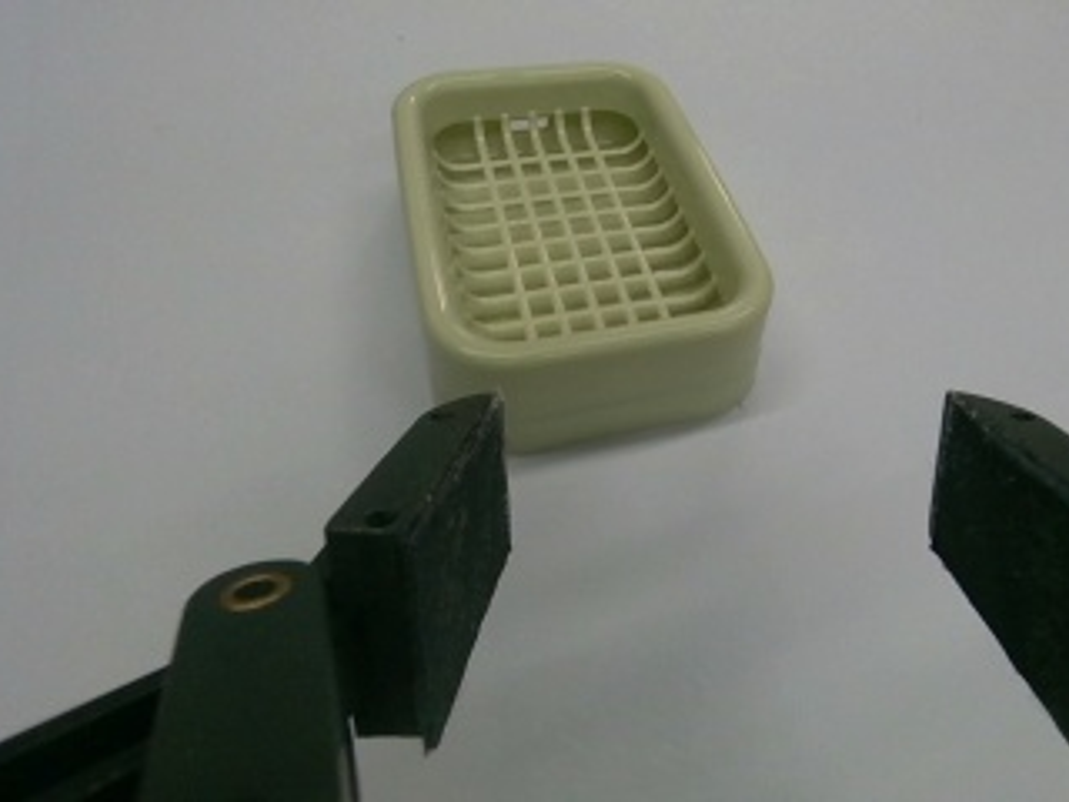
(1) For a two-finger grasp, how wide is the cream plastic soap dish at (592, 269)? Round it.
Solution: ~8 cm.
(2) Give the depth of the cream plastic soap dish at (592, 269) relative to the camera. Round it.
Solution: ~20 cm.
